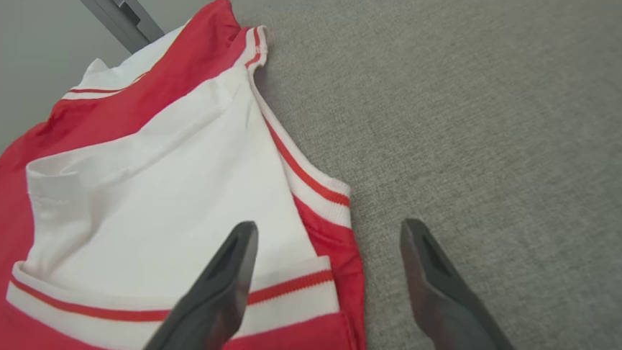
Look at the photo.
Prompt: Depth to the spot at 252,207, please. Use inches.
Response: 5.6 inches

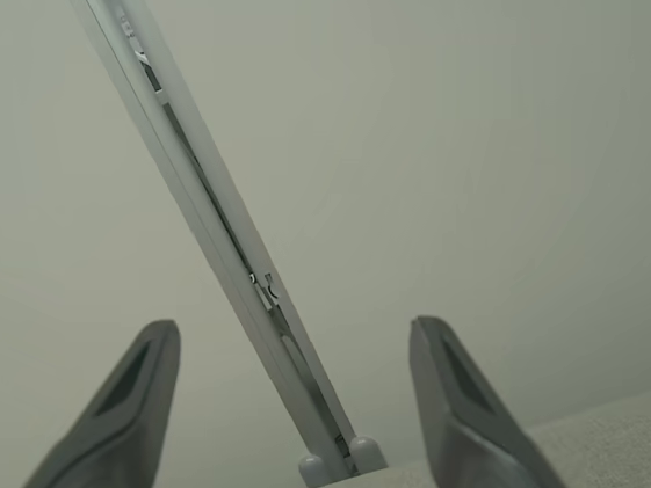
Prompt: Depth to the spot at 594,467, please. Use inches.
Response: 14.8 inches

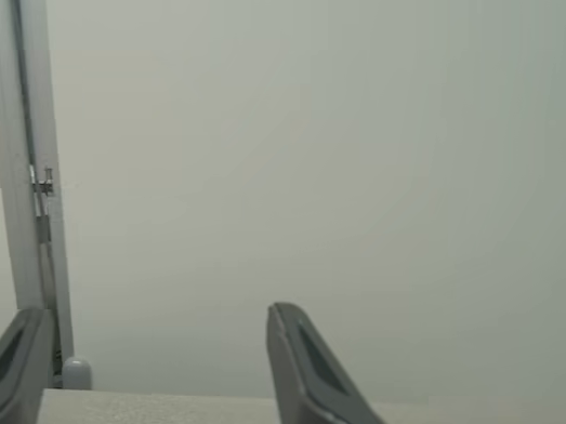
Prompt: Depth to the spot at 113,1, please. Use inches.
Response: 22.8 inches

